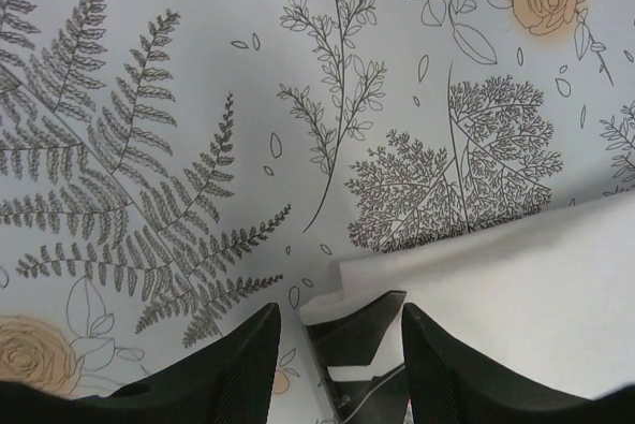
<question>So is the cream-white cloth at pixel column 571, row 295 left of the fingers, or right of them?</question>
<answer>Right</answer>
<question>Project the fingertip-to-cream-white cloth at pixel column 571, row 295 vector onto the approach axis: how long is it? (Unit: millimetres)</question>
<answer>12 mm</answer>
